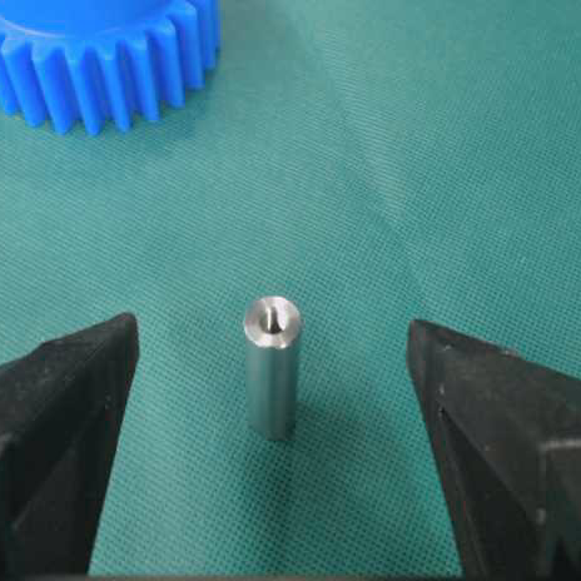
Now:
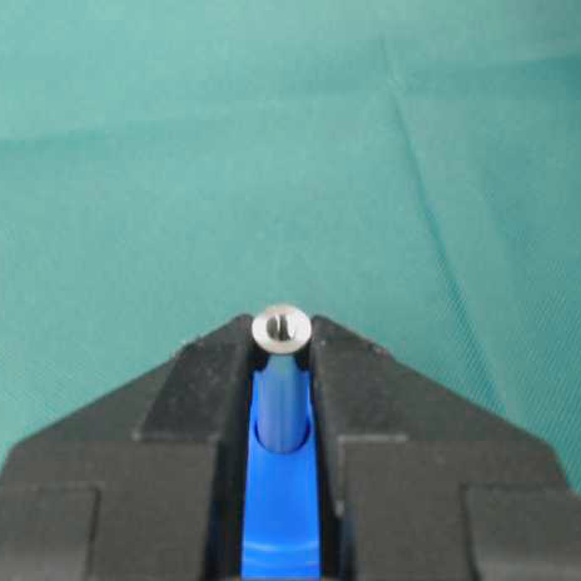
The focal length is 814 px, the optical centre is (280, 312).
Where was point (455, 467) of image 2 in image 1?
on the gripper
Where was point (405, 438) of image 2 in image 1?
on the gripper
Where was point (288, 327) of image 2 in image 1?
moved
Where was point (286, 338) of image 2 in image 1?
moved
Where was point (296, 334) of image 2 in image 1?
moved
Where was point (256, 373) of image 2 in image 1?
on the gripper
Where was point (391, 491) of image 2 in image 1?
on the gripper
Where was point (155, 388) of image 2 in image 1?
on the gripper
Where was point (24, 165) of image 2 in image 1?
out of view
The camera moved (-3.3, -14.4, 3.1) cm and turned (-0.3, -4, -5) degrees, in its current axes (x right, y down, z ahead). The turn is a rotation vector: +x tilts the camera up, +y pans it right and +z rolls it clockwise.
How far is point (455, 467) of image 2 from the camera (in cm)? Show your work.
In image 1: it moves with the camera, so can't triangulate
Estimated depth ≈ 9.0 cm
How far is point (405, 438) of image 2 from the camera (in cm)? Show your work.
In image 1: it moves with the camera, so can't triangulate
Estimated depth ≈ 9.8 cm
